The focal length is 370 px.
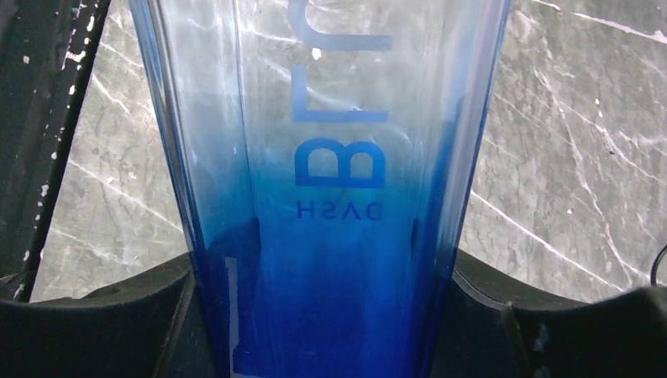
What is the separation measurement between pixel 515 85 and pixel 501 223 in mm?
107

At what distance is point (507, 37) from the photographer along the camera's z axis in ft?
0.901

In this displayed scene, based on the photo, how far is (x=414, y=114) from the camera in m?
0.067

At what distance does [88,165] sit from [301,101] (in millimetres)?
212

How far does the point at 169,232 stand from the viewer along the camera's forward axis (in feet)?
0.747

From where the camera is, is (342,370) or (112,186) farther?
(112,186)

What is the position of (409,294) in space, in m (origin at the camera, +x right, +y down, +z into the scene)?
(0.017, 0.024, 0.082)

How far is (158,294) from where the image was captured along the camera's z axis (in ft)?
0.247

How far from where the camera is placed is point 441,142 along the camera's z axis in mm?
69

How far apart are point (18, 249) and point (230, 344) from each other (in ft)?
0.655

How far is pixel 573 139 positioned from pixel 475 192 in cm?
9.7

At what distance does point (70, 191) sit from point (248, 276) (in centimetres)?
19.8

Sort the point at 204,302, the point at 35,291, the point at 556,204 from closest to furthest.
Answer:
the point at 204,302 < the point at 35,291 < the point at 556,204

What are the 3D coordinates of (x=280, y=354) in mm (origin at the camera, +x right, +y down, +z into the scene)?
(-13, 40, 88)

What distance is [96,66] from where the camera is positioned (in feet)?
0.743

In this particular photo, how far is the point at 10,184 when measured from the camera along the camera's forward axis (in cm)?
21.4

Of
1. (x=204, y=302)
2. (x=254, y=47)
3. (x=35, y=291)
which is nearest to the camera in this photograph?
(x=254, y=47)

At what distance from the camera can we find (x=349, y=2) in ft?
0.197

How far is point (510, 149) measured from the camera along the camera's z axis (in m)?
0.269

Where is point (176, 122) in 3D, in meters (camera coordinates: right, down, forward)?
(-0.028, -0.012, 0.067)

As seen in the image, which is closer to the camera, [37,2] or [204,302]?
[204,302]

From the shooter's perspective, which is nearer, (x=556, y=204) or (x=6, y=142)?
(x=6, y=142)

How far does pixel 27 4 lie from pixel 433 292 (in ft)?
0.927
